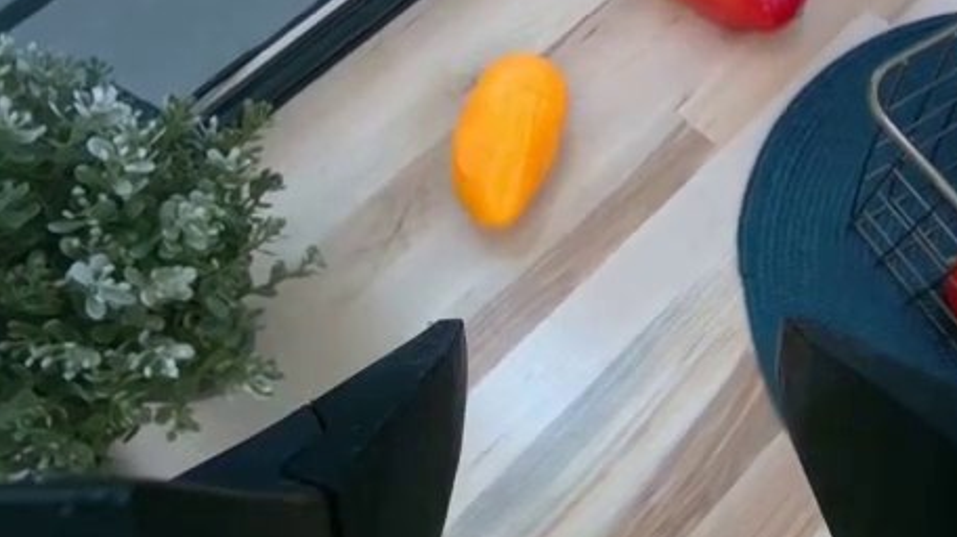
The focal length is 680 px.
<question>Is it accurate to tell a viewer of this photo that the orange pepper near (x=513, y=120) sits on the right side of the bushy potted plant?</question>
<answer>Yes</answer>
<question>Moving straight at a fixed speed, which of the bushy potted plant or the orange pepper near (x=513, y=120) would take the camera fewer seconds to touch?</question>
<answer>The bushy potted plant</answer>
<question>If the rule is 'grab the orange pepper near (x=513, y=120) unless it is farther from the camera than the bushy potted plant', should the orange pepper near (x=513, y=120) be grabbed?</question>
<answer>No</answer>
<question>A lid slides in horizontally and hides the orange pepper near (x=513, y=120) only after hiding the bushy potted plant. From which side of the image does it enter: left or right?</question>
<answer>Left</answer>
<question>Starting a slow downward pan at the top of the picture, which would a viewer see before the other: the bushy potted plant or the orange pepper near (x=513, y=120)?</question>
<answer>The orange pepper</answer>
